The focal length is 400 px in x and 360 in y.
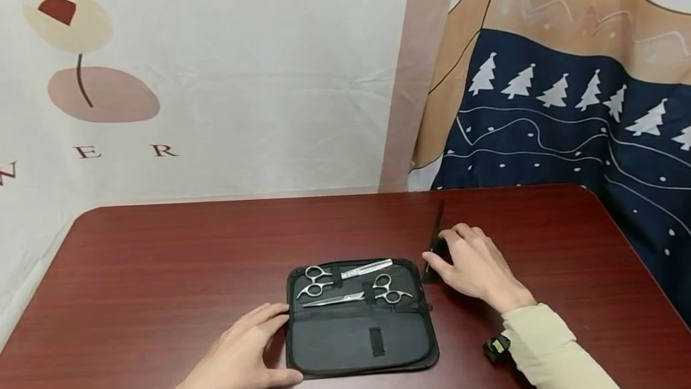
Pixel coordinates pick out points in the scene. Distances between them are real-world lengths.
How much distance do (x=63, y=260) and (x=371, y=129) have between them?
0.579 m

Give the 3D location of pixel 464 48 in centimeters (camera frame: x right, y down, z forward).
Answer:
(16.8, -22.7, 55.3)

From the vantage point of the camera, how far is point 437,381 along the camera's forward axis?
0.540 metres

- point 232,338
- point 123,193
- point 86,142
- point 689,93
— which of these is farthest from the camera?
point 123,193

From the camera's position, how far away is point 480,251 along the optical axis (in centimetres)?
56.5

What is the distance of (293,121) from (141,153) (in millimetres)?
268

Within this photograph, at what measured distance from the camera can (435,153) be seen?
2.301ft

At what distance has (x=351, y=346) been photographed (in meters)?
0.566

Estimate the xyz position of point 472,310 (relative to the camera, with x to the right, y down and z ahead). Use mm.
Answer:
(196, 196, 609)

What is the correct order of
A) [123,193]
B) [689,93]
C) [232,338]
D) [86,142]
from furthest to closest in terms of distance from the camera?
[123,193]
[86,142]
[689,93]
[232,338]

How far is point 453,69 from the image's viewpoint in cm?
56.9

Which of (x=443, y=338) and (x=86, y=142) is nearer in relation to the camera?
(x=443, y=338)

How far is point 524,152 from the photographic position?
28.71 inches

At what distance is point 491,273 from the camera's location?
21.12 inches

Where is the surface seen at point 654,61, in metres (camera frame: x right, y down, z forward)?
(0.416, -0.198, 0.526)

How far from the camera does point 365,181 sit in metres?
0.753

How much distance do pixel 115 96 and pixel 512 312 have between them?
63.4 centimetres

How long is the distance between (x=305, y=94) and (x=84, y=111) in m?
0.331

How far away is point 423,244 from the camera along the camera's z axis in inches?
27.38

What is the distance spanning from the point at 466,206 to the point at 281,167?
35.9 centimetres

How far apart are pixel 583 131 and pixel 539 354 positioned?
1.427 feet

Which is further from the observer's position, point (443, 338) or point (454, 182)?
point (454, 182)

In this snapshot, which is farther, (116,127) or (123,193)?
(123,193)
